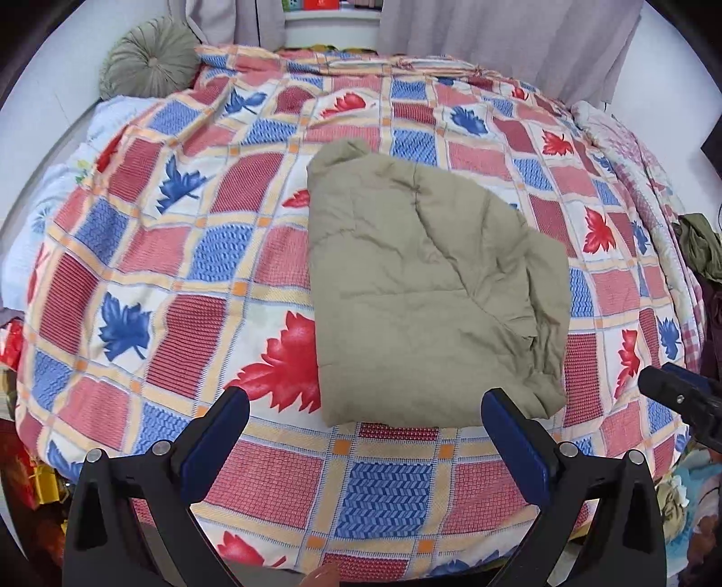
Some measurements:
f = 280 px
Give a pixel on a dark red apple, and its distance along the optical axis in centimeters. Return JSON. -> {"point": null, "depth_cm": null}
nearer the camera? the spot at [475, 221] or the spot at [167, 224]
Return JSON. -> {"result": "spot at [475, 221]"}
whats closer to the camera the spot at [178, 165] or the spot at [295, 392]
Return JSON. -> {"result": "spot at [295, 392]"}
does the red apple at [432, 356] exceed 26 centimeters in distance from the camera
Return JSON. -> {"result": null}
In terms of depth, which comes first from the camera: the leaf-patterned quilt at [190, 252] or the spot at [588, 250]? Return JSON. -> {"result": "leaf-patterned quilt at [190, 252]"}
